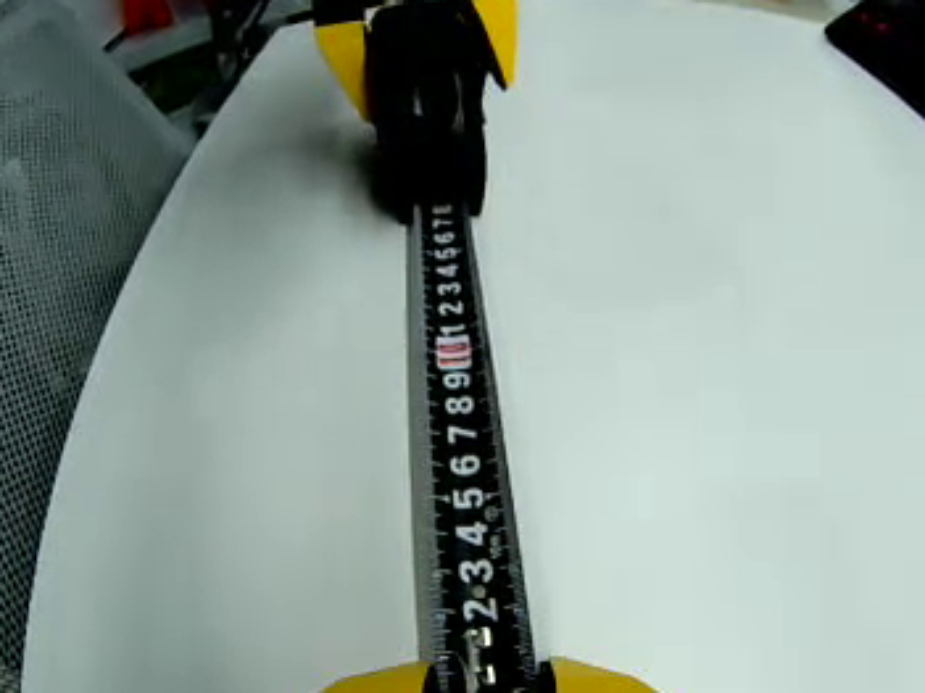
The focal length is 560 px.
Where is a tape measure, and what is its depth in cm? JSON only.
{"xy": [478, 641], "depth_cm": 12.3}
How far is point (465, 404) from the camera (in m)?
0.17
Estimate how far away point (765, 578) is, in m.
0.14
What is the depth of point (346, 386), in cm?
18.0
